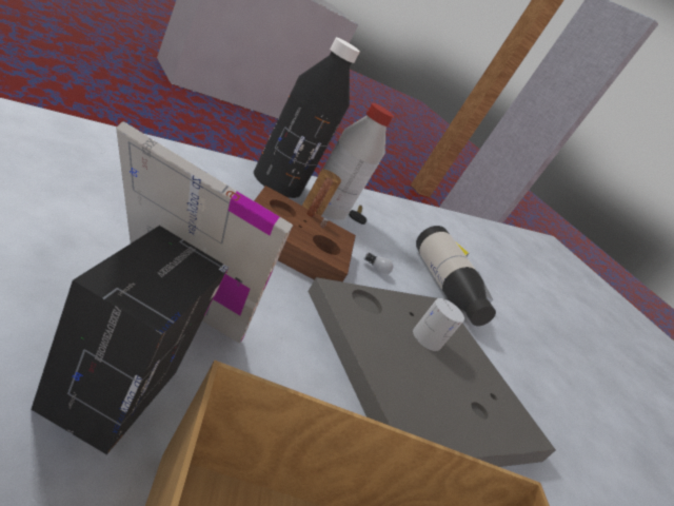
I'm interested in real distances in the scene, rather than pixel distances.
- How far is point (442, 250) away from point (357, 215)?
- 0.12 m
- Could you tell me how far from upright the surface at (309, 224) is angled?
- 90°
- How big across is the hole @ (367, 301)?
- 0.03 m
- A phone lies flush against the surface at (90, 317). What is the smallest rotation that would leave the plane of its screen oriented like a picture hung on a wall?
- 0°
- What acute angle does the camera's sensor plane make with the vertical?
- 26°
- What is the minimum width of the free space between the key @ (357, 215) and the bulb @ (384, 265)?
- 0.09 m
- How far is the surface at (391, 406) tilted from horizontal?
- 0°
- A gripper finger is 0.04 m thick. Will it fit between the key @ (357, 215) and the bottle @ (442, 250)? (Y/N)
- Y
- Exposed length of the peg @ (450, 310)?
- 0.04 m
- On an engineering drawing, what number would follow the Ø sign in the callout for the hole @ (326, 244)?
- 0.03 m
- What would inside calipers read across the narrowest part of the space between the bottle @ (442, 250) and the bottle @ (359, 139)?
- 0.10 m
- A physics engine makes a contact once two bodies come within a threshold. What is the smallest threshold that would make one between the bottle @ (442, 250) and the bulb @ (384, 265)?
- 0.07 m
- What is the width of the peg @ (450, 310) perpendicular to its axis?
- 0.03 m
